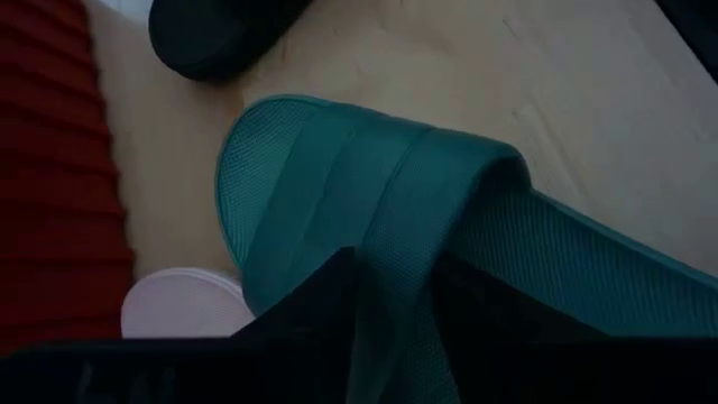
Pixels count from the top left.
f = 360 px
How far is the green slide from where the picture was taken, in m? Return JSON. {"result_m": 0.110}
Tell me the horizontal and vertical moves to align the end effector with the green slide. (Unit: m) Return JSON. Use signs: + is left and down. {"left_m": 0.016, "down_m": -0.026}
